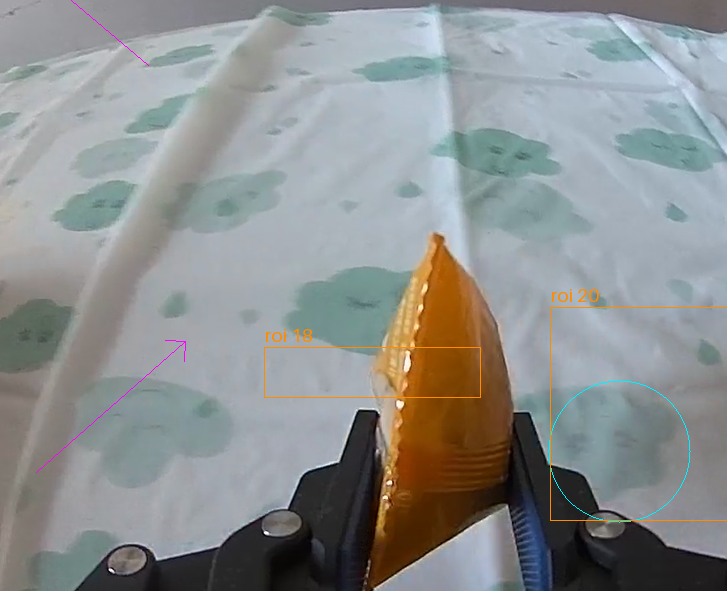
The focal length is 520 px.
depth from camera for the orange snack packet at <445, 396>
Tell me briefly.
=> Approximately 8.6 cm.
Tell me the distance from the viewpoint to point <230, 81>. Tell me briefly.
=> I'd say 33.9 cm.
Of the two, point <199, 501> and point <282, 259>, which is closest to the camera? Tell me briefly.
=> Point <199, 501> is in front.
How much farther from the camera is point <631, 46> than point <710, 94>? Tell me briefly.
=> Point <631, 46> is farther by 6.0 cm.
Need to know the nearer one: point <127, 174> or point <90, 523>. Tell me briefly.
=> Point <90, 523> is in front.
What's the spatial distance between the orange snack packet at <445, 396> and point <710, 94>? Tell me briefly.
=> Straight line: 36.0 cm.
